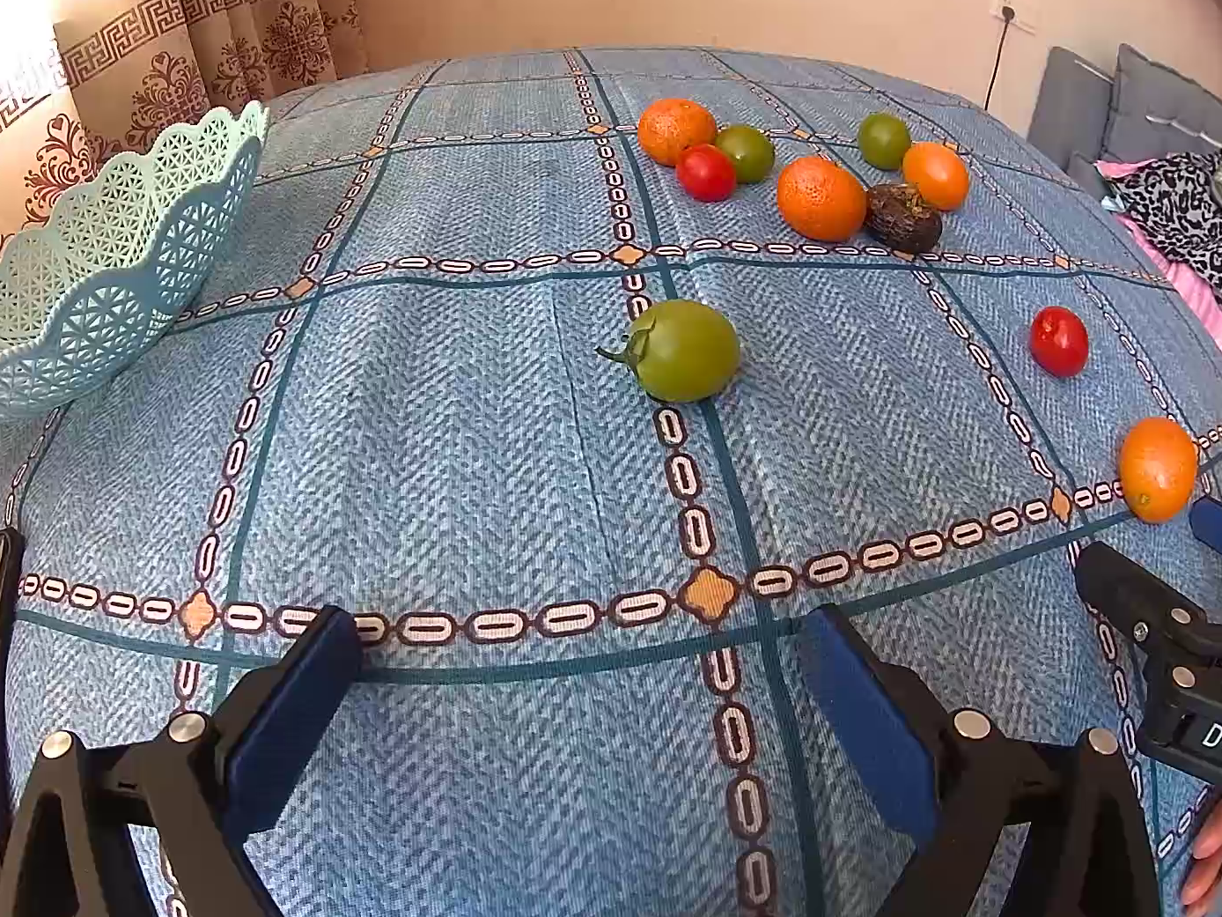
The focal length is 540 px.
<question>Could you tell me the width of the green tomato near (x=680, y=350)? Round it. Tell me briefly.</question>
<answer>About 1 inch, judging by the image.</answer>
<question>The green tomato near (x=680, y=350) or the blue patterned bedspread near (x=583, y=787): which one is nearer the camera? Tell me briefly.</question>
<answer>That's the blue patterned bedspread.</answer>
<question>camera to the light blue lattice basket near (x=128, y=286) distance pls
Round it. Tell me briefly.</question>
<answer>Roughly 5 inches from the viewpoint.</answer>
